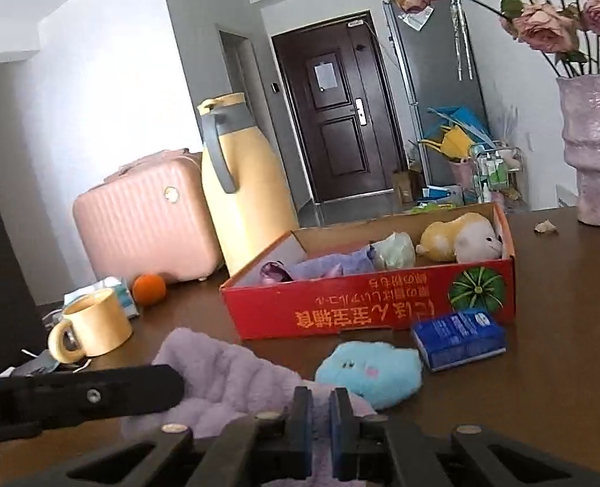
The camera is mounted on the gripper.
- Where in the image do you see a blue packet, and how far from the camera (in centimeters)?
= (460, 339), 34.8 cm
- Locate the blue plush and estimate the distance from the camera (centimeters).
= (370, 368), 32.1 cm
